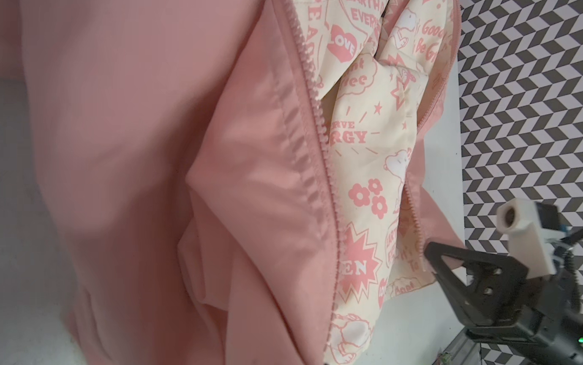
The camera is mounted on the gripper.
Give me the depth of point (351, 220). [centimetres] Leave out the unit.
18.3

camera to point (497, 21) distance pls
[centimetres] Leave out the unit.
59.1

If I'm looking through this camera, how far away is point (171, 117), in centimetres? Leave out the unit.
10.8

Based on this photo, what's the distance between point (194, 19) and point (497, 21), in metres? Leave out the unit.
0.707

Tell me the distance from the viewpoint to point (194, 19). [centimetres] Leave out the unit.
10.3

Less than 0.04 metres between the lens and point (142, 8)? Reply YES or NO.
NO

